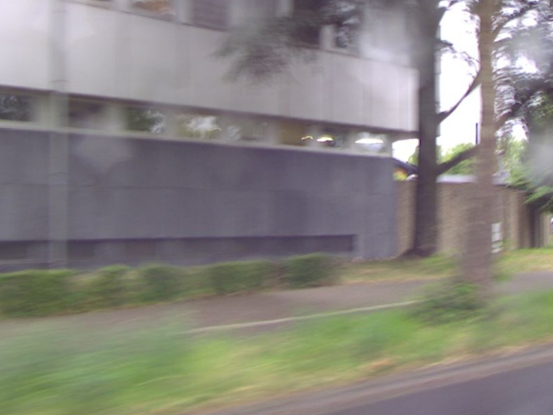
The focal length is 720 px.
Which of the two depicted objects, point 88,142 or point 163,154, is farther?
point 163,154

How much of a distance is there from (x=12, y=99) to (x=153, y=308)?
834cm

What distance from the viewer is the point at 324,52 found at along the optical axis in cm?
1949

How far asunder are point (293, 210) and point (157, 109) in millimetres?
4432

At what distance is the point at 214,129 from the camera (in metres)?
18.2

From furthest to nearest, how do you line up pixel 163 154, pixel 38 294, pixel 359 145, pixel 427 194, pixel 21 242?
pixel 359 145, pixel 427 194, pixel 163 154, pixel 21 242, pixel 38 294

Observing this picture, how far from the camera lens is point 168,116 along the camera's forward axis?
17325 mm

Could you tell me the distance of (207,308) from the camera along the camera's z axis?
35.0ft

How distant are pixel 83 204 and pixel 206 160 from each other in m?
3.27

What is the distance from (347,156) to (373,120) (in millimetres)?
1232

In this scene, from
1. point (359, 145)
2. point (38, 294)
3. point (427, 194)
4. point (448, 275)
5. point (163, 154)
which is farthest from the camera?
point (359, 145)

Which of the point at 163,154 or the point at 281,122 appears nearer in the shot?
the point at 163,154

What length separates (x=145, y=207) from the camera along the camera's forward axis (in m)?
16.9

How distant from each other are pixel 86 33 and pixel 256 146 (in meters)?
5.23

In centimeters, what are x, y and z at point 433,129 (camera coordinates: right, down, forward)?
(405, -195, 1849)

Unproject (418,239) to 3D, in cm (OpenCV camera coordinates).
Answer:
(370, 79, 1871)

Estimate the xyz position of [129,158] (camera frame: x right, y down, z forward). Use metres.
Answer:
(-3.37, -1.09, 16.61)

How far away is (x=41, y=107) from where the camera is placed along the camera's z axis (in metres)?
15.5

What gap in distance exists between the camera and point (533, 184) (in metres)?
29.8

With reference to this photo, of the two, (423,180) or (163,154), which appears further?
(423,180)

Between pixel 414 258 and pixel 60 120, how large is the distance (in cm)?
902

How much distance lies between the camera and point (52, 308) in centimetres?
1053

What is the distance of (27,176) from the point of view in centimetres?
1527
